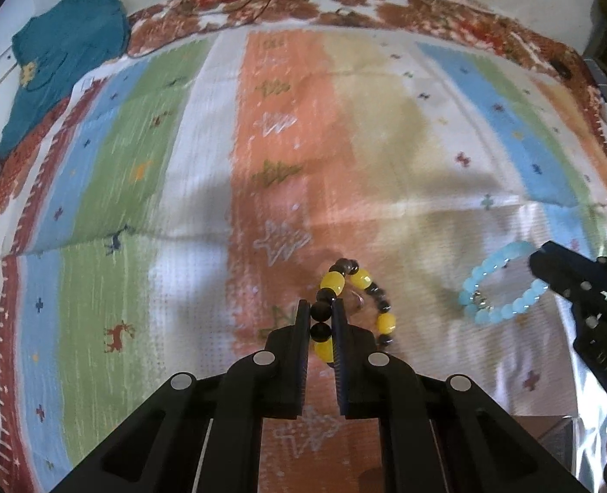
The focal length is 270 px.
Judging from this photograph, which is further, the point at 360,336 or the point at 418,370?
the point at 418,370

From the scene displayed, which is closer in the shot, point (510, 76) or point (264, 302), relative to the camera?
point (264, 302)

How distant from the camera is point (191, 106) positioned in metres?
0.263

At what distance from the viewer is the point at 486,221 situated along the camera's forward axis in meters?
0.201

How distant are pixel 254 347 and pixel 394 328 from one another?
0.317ft

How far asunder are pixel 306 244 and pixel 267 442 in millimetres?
144

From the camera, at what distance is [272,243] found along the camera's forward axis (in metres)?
0.198

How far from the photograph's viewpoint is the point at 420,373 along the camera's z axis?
15.8 centimetres

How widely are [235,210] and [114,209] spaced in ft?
0.418

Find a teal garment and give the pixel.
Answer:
[64, 40]

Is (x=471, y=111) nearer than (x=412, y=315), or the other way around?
(x=412, y=315)

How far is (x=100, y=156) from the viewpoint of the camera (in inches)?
9.52

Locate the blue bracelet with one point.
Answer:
(495, 272)

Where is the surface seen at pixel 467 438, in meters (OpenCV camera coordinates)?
(0.035, 0.042, 0.038)

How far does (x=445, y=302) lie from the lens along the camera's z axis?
0.583 feet

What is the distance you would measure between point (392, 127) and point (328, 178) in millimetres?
103

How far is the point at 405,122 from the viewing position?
252mm

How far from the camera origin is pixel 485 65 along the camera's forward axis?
1.187 feet

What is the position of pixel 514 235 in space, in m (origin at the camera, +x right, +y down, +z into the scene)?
(0.199, -0.010, 0.195)
